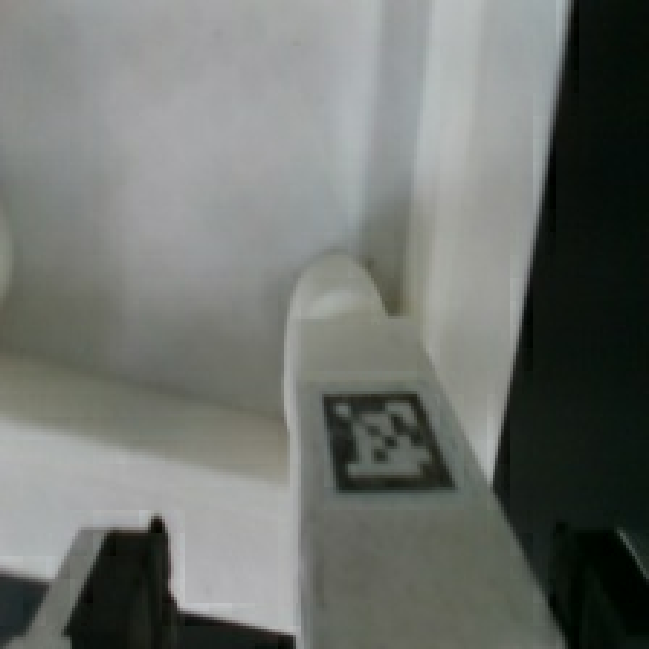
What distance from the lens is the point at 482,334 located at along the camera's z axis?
12.6cm

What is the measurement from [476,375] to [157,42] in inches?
4.13

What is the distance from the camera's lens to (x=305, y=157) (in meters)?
0.140

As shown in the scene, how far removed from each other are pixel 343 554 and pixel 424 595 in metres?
0.012

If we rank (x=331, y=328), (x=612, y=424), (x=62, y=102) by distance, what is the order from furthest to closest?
1. (x=612, y=424)
2. (x=62, y=102)
3. (x=331, y=328)

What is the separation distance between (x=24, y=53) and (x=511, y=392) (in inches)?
6.41

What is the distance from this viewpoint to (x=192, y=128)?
0.136m

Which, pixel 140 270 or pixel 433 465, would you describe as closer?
pixel 433 465

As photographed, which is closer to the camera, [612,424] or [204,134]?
[204,134]

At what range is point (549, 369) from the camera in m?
0.160

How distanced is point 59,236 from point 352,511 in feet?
0.364

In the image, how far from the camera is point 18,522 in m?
0.124

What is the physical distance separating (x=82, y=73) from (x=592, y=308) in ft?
0.549

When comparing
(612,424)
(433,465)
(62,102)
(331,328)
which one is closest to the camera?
(433,465)

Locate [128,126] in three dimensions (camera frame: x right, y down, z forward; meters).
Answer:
(-0.059, -0.032, 0.134)

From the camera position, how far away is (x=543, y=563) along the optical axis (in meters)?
0.174

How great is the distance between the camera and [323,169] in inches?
5.56

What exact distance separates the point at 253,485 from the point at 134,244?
0.183 feet

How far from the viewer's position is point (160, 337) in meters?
0.145

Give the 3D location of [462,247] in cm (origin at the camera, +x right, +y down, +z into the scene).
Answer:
(3.5, -1.1, 12.2)

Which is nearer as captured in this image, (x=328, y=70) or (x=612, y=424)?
(x=328, y=70)

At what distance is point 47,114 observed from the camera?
0.132 m

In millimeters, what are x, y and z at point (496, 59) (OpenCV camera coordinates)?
(42, -36, 114)
